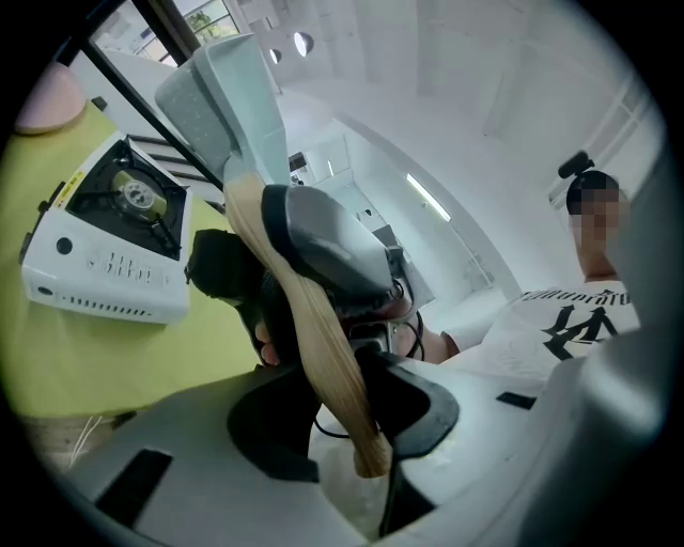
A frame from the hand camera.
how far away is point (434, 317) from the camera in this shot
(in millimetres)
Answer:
Approximately 2898 millimetres.
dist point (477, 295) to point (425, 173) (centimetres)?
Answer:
Approximately 251.7 centimetres.
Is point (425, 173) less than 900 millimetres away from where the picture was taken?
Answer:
No.
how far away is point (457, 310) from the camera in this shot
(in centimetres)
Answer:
Approximately 247.8 centimetres.
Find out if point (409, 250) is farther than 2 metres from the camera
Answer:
Yes.
